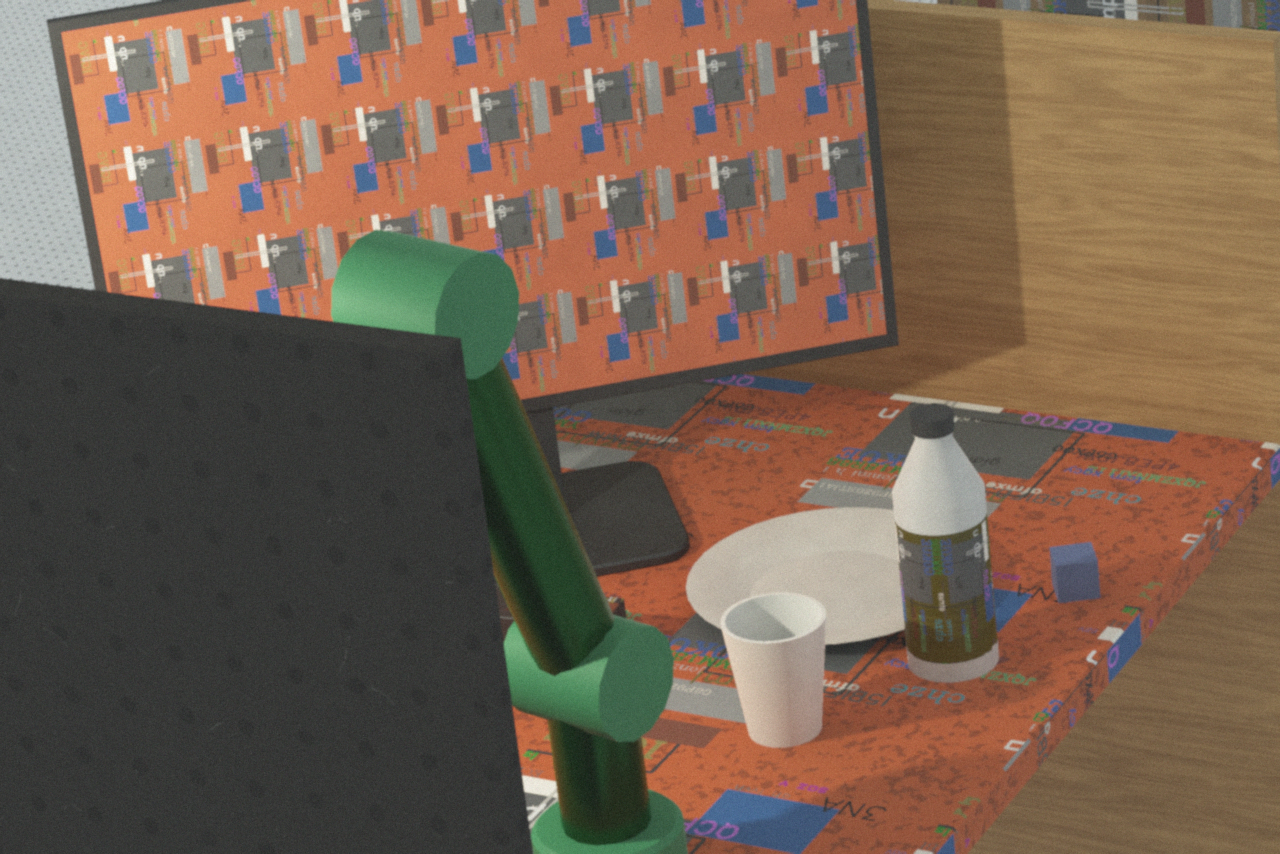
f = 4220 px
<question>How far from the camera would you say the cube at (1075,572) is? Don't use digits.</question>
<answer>Ten feet</answer>
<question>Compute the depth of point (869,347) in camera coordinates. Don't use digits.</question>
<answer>Eleven feet</answer>
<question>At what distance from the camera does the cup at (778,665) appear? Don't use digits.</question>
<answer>Nine feet</answer>
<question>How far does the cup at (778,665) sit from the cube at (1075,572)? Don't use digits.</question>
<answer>One foot</answer>
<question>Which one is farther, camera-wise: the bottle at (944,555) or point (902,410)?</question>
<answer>Point (902,410)</answer>
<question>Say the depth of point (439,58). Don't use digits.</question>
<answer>Ten feet</answer>
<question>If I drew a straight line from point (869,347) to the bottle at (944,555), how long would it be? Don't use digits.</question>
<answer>One foot</answer>
